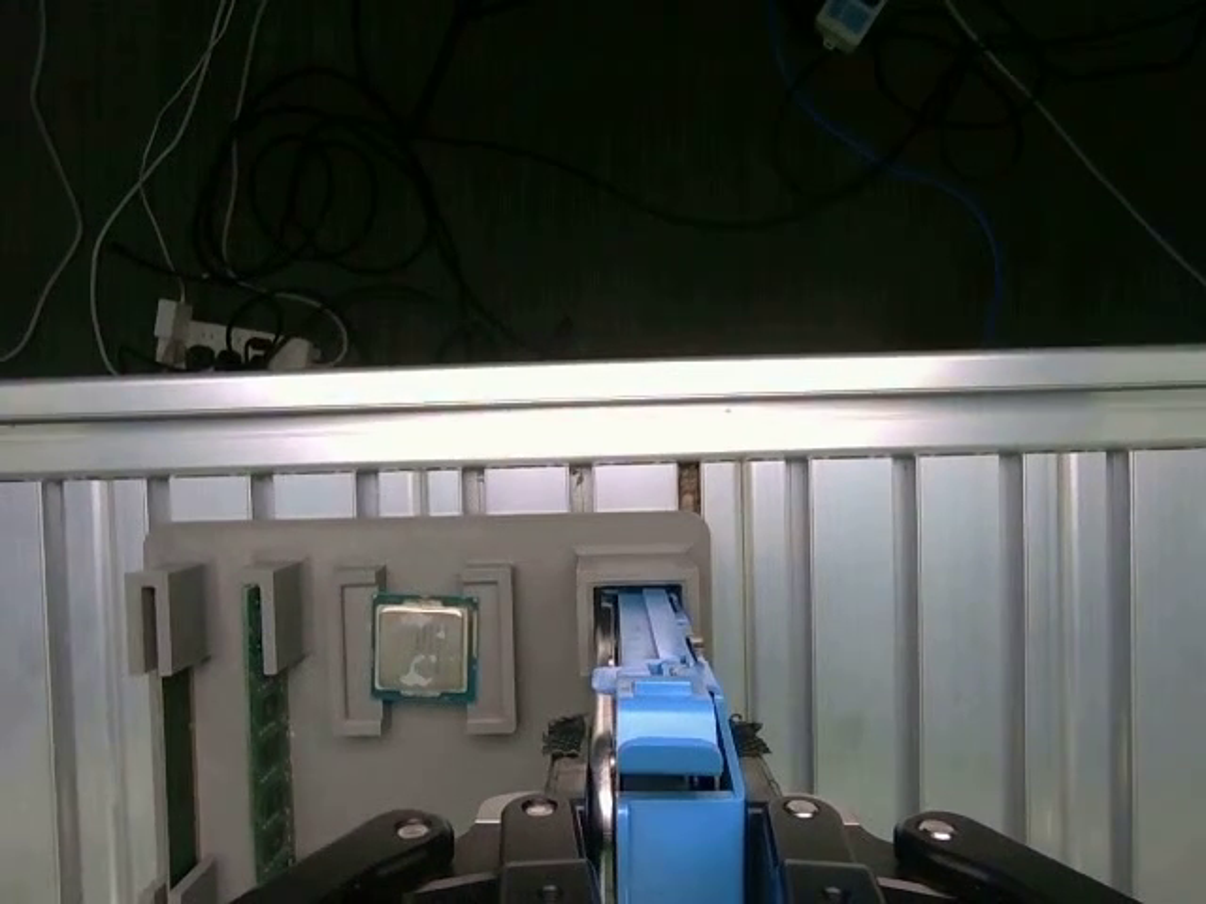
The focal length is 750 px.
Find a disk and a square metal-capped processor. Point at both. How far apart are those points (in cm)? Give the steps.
Disk: at (669, 763), depth ≈ 12.2 cm
Square metal-capped processor: at (424, 646), depth ≈ 25.6 cm
Offset in the image plane ≈ 7.3 cm
Depth offset = 25.6 - 12.2 = 13.4 cm
Total distance = √(offset in the image plane² + depth offset²) = √(7.3² + 13.4²) = 15.3 cm
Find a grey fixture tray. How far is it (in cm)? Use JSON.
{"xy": [537, 547], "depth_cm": 26.7}
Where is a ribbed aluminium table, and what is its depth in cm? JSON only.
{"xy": [943, 624], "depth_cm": 27.4}
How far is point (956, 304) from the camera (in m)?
1.076
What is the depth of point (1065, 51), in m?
1.060
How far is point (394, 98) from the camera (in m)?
1.086
